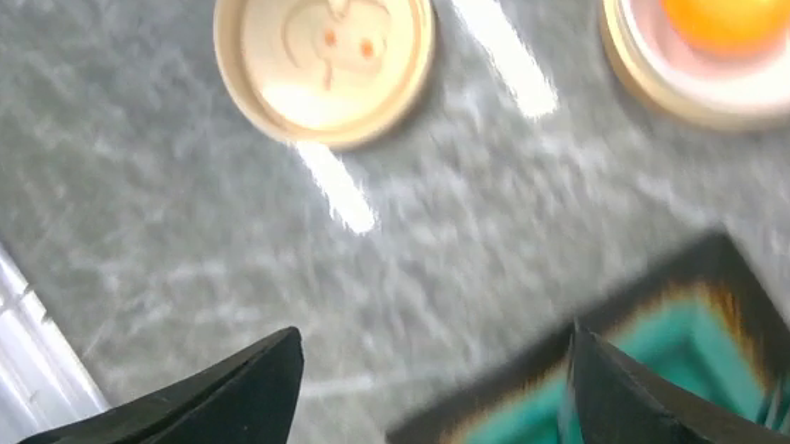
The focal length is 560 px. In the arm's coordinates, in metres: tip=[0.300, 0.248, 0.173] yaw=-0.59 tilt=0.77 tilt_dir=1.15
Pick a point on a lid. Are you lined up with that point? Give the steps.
Lid: pixel (325, 19)
Going straight down, the gripper lands at: (494, 272)
Gap right in the picture ≈ -0.089 m
Gap up in the picture ≈ 0.135 m
Picture right, in the arm's axes = (cos(yaw), sin(yaw)) = (cos(-0.59), sin(-0.59)) = (0.831, -0.556)
Picture up, in the arm's axes = (-sin(yaw), cos(yaw)) = (0.556, 0.831)
Move = gap right × picture right + gap up × picture up = -0.089 × (0.831, -0.556) + 0.135 × (0.556, 0.831) = (0.001, 0.162) m
Goal = tip + move = (0.300, 0.248) + (0.001, 0.162) = (0.301, 0.410) m
Distance to move = √(0.001² + 0.162²) = 0.162 m
Lined up (within 0.02 m)? 0.162 ≥ 0.02, so no
